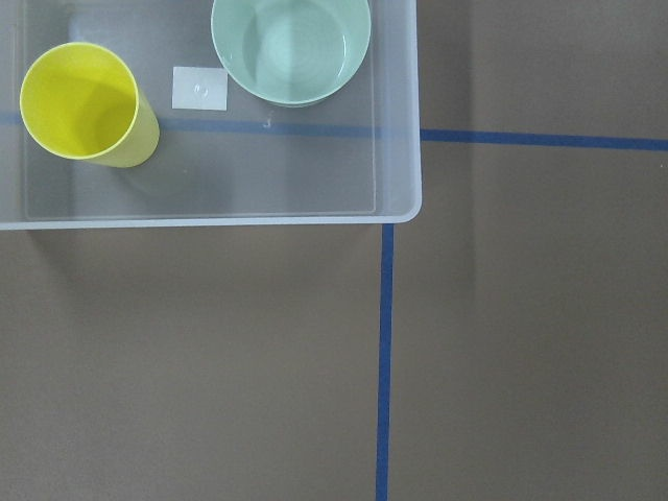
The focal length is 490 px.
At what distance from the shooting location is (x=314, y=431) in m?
0.41

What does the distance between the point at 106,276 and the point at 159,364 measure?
3.32 inches

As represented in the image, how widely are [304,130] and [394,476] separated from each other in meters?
0.30

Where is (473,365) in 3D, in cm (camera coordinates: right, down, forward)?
(11.8, 9.6, 41.2)

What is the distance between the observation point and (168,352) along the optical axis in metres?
0.40

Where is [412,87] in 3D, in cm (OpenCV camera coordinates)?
(5.1, -10.8, 31.5)

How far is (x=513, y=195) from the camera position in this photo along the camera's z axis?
417mm

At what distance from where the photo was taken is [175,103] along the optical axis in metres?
0.40

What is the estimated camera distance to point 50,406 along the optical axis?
0.39 metres

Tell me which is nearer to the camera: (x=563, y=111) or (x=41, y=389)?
(x=41, y=389)

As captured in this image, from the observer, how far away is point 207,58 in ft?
1.33

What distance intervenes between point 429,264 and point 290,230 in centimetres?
12.1

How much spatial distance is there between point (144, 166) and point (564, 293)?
37.0 cm

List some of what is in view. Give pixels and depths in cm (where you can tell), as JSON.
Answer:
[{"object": "box", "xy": [402, 157]}, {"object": "yellow cup", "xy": [84, 104], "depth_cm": 37.6}, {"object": "small white label", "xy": [198, 88], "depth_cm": 40.5}, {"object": "pale green bowl", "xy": [290, 47], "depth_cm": 40.7}]

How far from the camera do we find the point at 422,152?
16.27 inches

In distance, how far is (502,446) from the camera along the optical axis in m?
0.41
